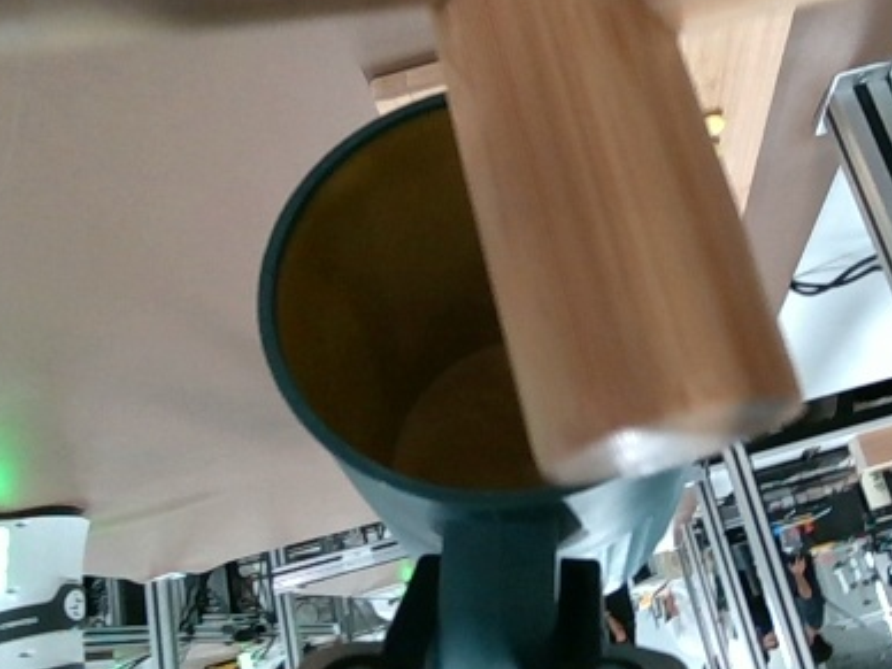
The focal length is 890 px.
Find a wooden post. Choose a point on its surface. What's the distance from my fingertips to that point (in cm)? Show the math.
Where the fingertips would meet: pixel (505, 641), depth ≈ 16.4 cm
Wooden post: pixel (649, 357), depth ≈ 7.3 cm
Ahead = object depth − fingertip depth = 7.3 − 16.4 = -9.1 cm
Right of the fingertips ≈ 1.8 cm
Down from the fingertips ≈ -5.8 cm
Distance = √(ahead² + right² + down²) = √((-9.1)² + 1.8² + (-5.8)²) = 10.9 cm
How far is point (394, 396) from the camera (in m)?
0.194
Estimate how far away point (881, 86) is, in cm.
60.8
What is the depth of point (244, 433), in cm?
101.9
